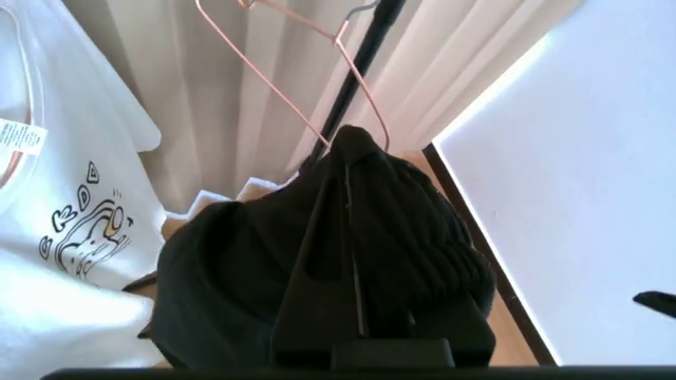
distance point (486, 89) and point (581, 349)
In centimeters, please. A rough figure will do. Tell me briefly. Looks like 107 centimeters.
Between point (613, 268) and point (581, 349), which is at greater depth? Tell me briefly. I'd go with point (581, 349).
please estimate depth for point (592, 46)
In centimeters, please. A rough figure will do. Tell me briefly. Depth: 101 centimeters.
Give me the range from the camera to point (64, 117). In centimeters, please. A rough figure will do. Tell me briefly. Looks like 36 centimeters.
